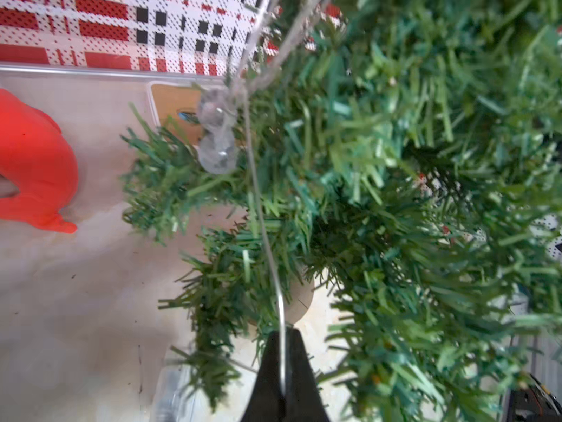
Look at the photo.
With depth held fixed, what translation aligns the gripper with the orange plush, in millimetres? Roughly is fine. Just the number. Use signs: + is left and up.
+240, +52
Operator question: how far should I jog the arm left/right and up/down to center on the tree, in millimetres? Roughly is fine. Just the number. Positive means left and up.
-52, +85
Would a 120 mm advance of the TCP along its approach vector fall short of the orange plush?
yes
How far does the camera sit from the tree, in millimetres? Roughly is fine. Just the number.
80
